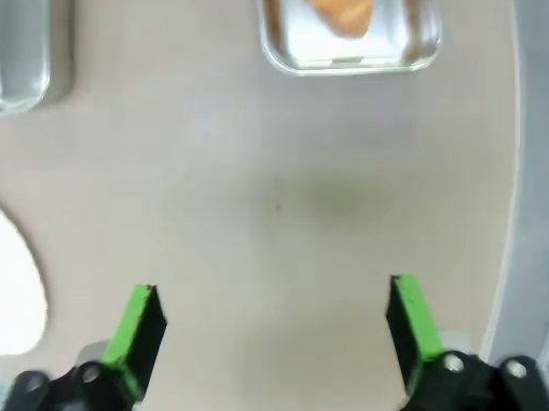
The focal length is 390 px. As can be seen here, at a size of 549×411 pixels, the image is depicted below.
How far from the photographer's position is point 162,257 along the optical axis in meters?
0.35

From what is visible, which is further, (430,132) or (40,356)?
(40,356)

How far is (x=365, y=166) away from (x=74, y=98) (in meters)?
0.27

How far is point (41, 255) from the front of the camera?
0.37 m

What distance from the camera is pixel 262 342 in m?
0.37

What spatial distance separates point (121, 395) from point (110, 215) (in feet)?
0.94

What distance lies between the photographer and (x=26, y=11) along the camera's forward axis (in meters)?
0.29

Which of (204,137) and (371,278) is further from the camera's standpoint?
(371,278)

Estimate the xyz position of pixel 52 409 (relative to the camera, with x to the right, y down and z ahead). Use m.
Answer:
(-0.058, 0.054, 0.081)

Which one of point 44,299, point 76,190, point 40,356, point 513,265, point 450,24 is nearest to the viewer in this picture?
point 450,24

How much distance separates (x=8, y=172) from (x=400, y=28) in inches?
15.88

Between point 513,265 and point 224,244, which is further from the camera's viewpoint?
point 513,265

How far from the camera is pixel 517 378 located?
3.15 inches

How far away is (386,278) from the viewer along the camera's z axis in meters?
0.34

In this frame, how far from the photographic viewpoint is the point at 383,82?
0.30 meters

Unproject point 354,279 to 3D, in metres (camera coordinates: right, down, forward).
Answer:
(0.073, 0.068, 0.347)

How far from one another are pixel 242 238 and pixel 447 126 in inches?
8.02

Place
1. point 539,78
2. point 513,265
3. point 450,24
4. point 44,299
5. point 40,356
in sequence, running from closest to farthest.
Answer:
1. point 450,24
2. point 44,299
3. point 40,356
4. point 539,78
5. point 513,265

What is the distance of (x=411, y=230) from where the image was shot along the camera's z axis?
13.03 inches

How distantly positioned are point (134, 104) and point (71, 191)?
10.9 centimetres

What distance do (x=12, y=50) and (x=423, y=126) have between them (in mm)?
397

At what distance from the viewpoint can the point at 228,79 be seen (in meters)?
0.31

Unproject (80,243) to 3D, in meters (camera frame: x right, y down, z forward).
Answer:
(-0.195, 0.038, 0.358)
